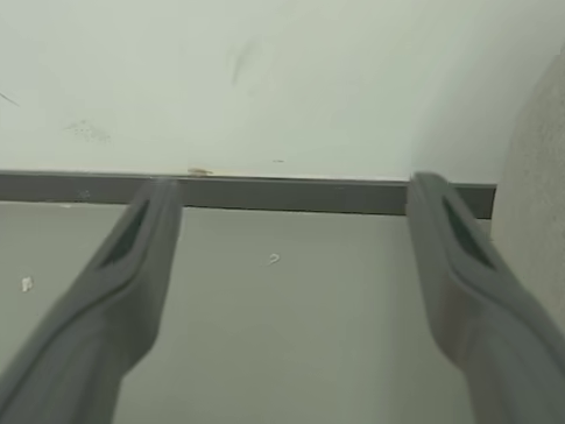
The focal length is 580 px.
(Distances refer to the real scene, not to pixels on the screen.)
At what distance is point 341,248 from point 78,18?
29.2 centimetres

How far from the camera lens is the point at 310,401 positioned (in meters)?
0.491

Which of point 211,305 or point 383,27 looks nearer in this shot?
point 383,27

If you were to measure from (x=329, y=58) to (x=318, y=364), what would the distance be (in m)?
0.263

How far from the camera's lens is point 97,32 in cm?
40.6

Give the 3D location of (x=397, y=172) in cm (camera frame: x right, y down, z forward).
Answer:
(9.5, -3.3, 47.8)

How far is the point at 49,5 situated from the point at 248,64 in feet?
0.474

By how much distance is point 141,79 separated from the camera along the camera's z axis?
1.408 ft

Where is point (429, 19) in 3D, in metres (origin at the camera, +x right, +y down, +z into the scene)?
(0.100, -0.132, 0.398)

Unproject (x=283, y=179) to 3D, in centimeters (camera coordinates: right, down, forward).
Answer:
(0.0, -2.7, 48.7)

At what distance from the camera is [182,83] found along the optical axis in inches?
16.92

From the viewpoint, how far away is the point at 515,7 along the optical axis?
39.1 cm

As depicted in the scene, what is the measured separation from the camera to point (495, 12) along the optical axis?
1.292ft

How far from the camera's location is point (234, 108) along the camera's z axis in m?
0.443

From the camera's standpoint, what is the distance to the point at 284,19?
1.310ft

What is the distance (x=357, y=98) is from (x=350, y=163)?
0.060m

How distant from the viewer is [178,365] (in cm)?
51.8

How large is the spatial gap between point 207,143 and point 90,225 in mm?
149

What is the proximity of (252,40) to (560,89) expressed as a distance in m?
0.221

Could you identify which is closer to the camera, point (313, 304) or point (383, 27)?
point (383, 27)
